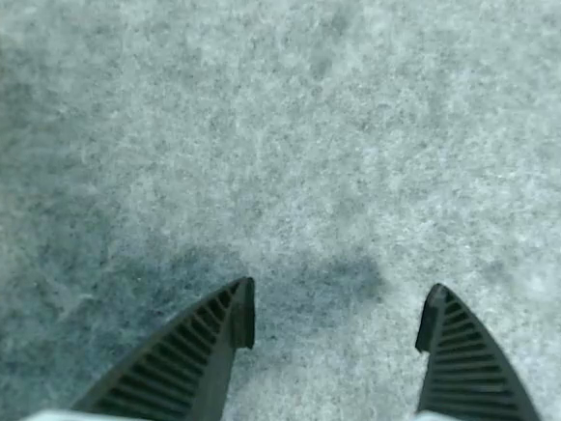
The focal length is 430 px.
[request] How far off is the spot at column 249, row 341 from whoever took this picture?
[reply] 119 mm
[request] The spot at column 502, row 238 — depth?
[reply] 147 mm
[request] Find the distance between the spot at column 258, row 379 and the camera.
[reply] 137 mm
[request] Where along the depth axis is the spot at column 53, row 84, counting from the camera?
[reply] 155 mm
